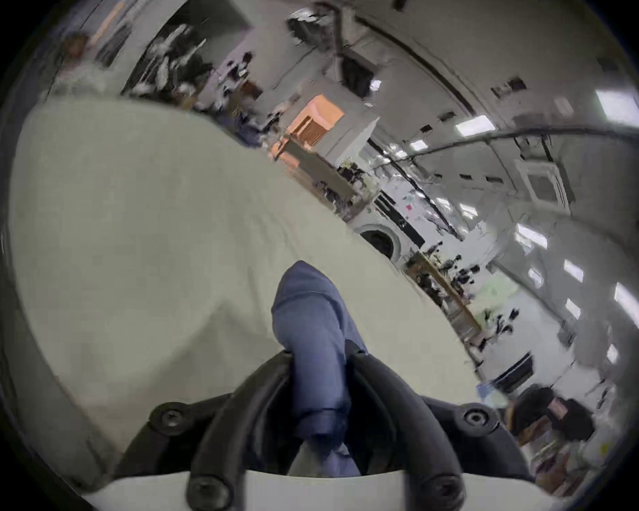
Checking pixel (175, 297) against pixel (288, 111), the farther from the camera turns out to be pixel (288, 111).
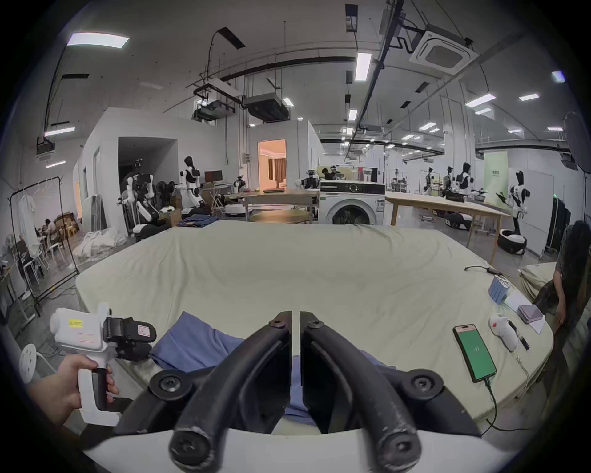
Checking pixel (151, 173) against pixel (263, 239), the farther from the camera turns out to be pixel (151, 173).
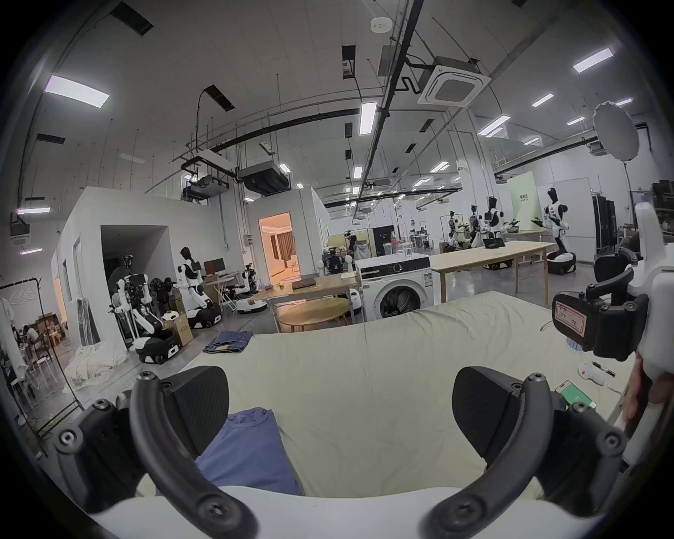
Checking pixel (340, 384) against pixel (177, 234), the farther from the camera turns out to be pixel (177, 234).
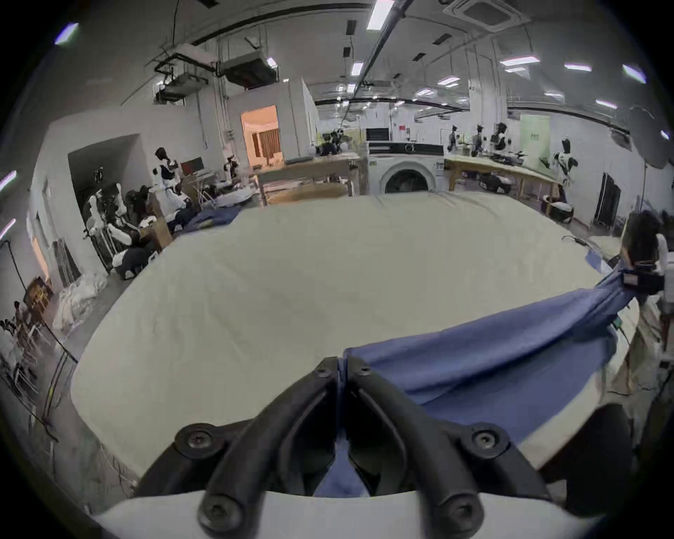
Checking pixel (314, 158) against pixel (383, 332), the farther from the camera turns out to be pixel (314, 158).
